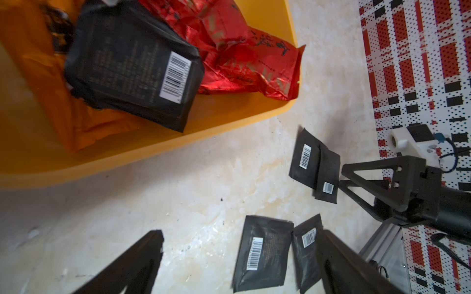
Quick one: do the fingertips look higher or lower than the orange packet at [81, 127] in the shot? lower
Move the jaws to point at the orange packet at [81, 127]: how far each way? 10.9 cm to the left, then 4.6 cm up
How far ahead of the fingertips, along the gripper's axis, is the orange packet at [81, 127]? 4.6 cm
